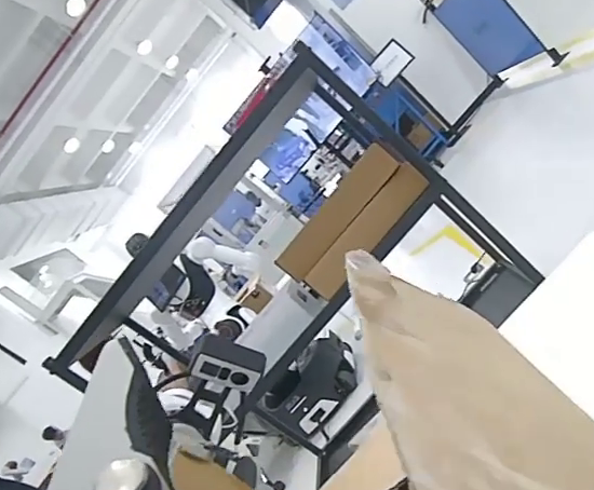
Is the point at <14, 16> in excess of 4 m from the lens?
yep
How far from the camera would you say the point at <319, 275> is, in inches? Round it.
39 in
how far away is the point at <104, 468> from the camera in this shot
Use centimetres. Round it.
9 cm
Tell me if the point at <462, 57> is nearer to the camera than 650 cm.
yep
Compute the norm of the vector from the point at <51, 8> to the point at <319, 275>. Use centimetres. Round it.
563 cm
